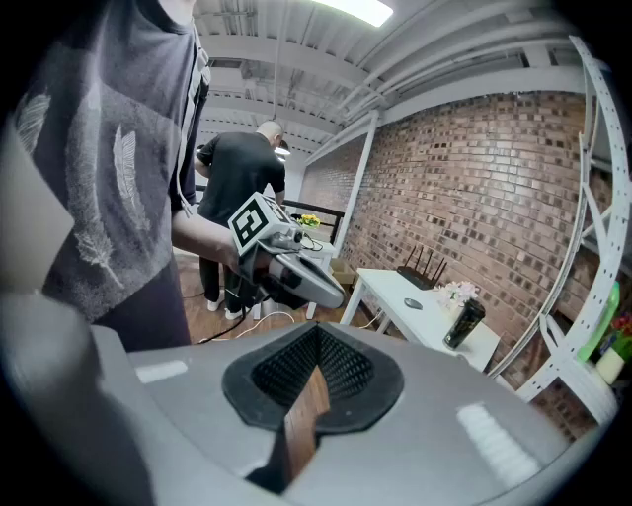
Which of the two, the point at column 383, row 297 or the point at column 365, row 300, is further from the camera?
A: the point at column 383, row 297
B: the point at column 365, row 300

B

Estimate the distance between the camera and the point at column 374, row 325.
A: 2.22 metres
B: 1.52 metres

B

How far away from the viewer does the point at column 373, row 322 sit?
A: 1.54 metres
B: 0.70 metres

A

Tell me: the point at column 421, row 139 or the point at column 369, row 150, which is nearer the camera?
A: the point at column 421, row 139
B: the point at column 369, row 150

A

Give the depth of the point at column 415, row 243 relative to the camera.
A: 2.92 metres
B: 0.78 metres
C: 1.21 metres
D: 1.88 metres

C

